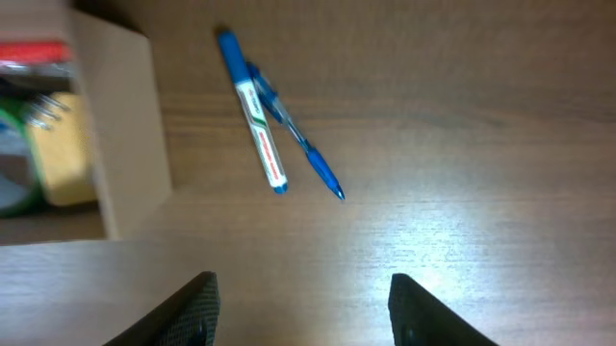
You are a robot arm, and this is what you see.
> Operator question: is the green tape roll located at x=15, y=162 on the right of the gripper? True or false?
false
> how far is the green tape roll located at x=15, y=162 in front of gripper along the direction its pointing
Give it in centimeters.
18.0 centimeters
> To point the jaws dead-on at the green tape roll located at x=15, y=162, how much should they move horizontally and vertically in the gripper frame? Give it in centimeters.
left 25.8 centimeters and down 3.6 centimeters
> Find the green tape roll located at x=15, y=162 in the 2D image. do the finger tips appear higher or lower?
lower
